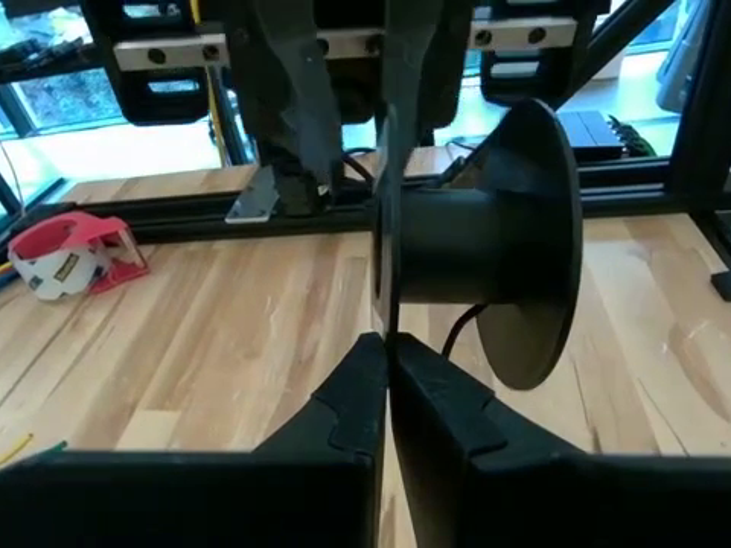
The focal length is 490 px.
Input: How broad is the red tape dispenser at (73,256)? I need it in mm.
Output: 117 mm
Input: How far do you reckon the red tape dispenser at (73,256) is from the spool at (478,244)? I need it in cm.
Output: 47.9 cm
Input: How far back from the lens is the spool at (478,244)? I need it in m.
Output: 0.122 m
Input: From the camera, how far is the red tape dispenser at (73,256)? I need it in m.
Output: 0.496 m
